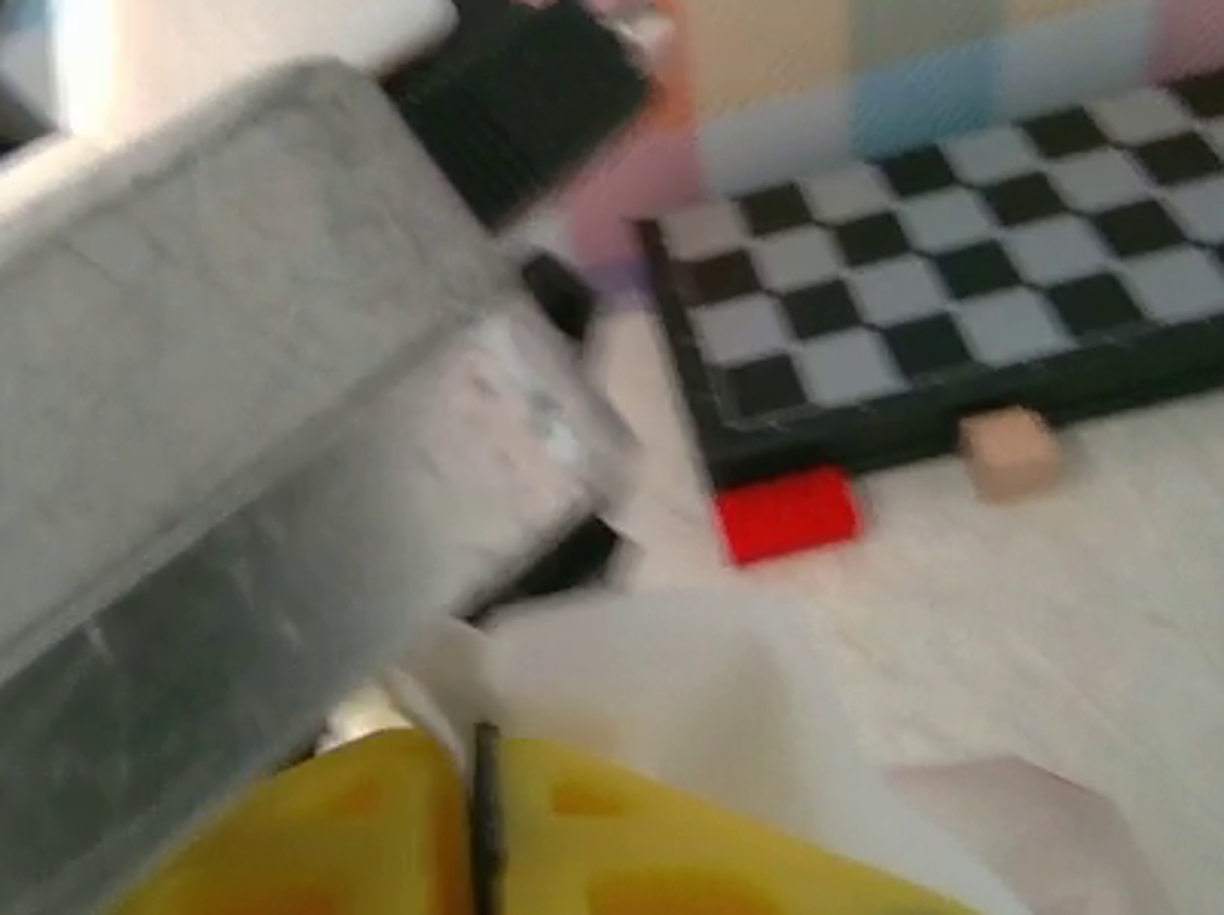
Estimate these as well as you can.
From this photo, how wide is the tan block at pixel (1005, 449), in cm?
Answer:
3.9cm
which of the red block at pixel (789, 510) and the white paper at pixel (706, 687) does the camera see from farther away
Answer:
the red block
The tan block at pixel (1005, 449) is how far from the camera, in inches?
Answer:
21.4in
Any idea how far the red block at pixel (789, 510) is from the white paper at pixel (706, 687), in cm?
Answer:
48.7cm
